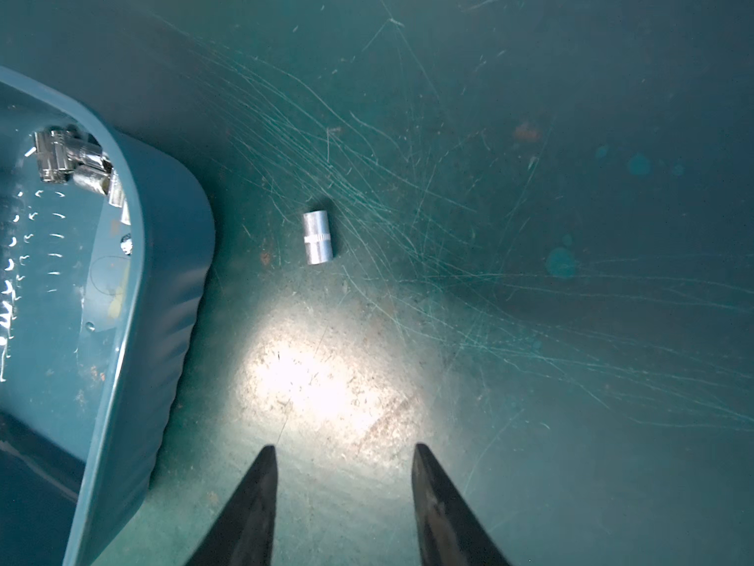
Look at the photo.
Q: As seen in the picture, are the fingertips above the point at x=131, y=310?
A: No
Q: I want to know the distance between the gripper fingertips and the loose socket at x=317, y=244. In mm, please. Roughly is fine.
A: Roughly 94 mm
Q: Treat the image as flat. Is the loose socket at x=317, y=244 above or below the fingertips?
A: Above
